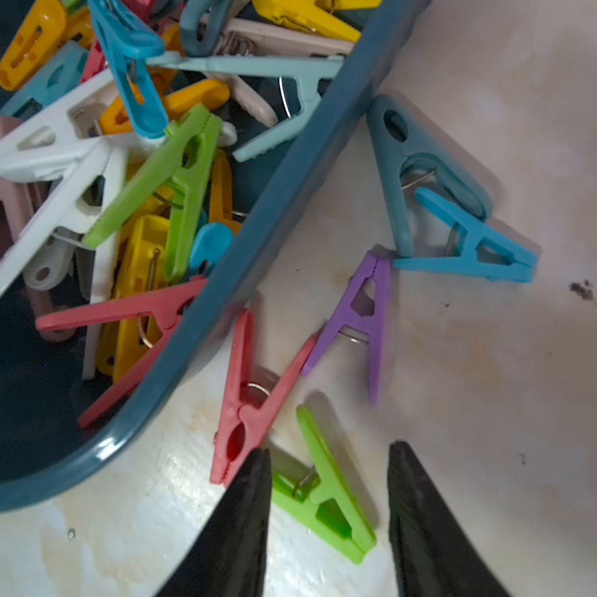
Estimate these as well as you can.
If the arm must approach the teal clothespin at (518, 263) from the side without crossing over the red clothespin at (246, 419) in the image, should it come from the left or right?
right
Is the strip of image to the left of the teal clothespin at (518, 263) narrower than the strip to its right?
no
If each object's y is its pixel distance from the top edge of the image, which is farther from zero, the teal clothespin at (518, 263) or the red clothespin at (246, 419)?
the red clothespin
If I want to set a napkin beside the red clothespin at (246, 419) on the side away from the purple clothespin at (373, 267), which side of the red clothespin at (246, 419) is that in the image, left or right?
left
